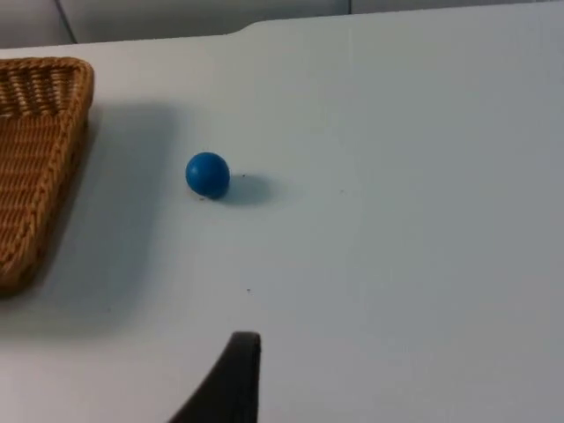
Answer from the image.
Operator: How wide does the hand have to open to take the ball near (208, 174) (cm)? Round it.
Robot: 4 cm.
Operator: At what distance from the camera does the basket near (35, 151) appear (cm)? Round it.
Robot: 57 cm.
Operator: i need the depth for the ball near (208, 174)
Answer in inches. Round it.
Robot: 20 in.
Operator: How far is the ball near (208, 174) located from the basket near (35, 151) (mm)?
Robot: 203 mm.
